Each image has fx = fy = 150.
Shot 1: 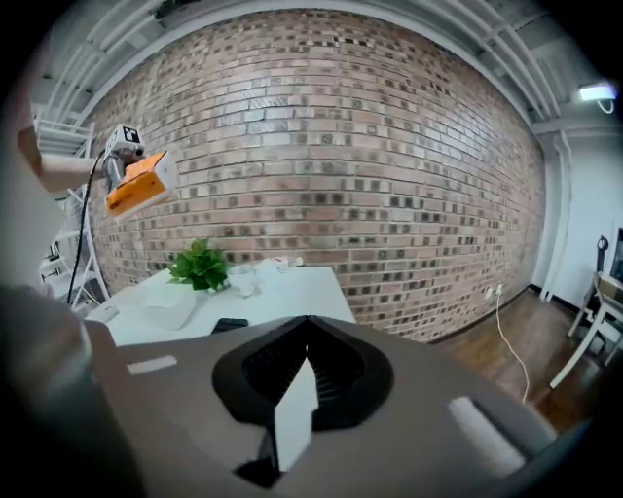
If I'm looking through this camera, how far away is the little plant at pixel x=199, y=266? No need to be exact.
38cm
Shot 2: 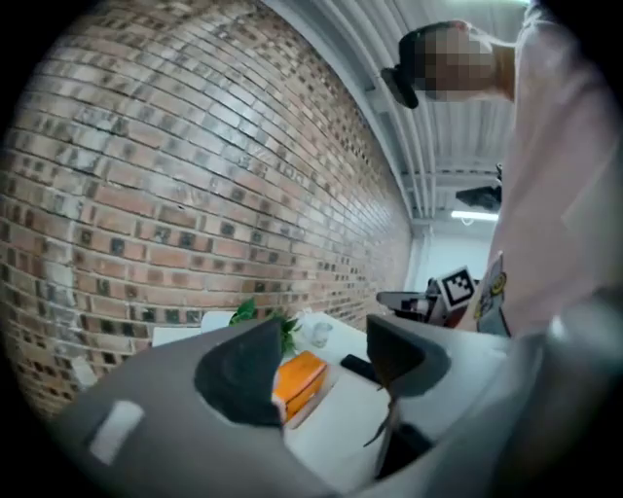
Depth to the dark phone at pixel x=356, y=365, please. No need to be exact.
37cm
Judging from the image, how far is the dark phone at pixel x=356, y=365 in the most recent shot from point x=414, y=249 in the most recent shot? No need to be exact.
357cm
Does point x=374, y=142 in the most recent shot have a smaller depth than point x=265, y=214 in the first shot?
Nope
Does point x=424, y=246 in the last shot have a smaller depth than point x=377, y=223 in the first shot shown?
Nope
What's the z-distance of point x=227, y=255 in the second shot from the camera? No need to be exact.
43cm
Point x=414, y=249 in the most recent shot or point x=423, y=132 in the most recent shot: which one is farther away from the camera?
Point x=414, y=249 in the most recent shot
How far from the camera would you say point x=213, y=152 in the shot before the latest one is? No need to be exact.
47cm
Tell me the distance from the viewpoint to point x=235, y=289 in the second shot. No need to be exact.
46cm
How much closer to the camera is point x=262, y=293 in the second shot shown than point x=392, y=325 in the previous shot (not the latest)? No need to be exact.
18cm
